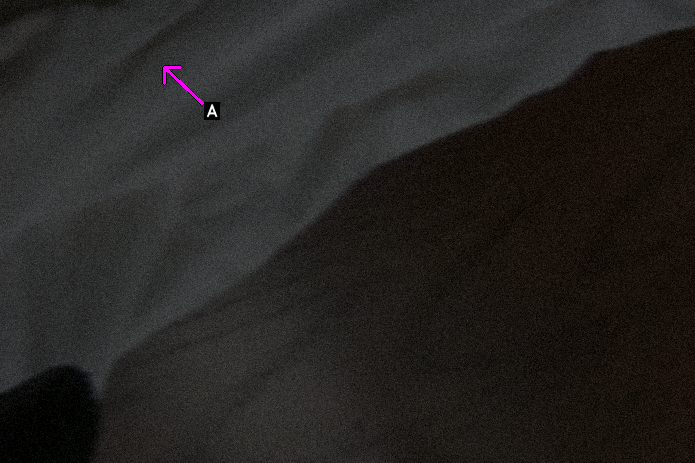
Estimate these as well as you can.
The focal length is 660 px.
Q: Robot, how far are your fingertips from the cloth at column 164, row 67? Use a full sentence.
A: From the end effector fingertips to the cloth at column 164, row 67 it is 130 mm.
